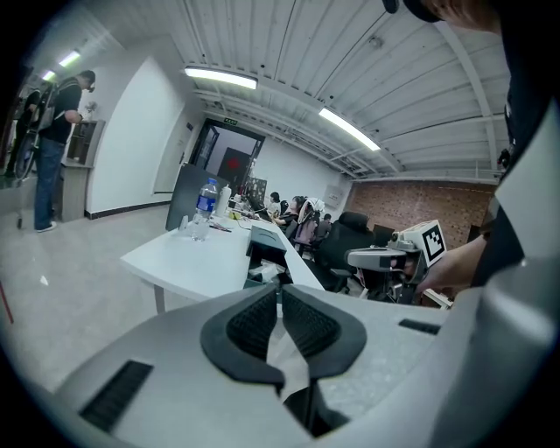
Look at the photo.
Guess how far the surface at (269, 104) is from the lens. 226 cm
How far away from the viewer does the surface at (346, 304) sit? 6 cm
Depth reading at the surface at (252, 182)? 151 cm
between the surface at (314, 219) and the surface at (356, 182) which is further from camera the surface at (356, 182)
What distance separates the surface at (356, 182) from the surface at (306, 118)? 258 cm
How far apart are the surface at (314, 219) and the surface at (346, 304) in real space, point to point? 190 cm
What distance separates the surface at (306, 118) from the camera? 237 cm
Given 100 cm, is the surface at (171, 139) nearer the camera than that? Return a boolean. false
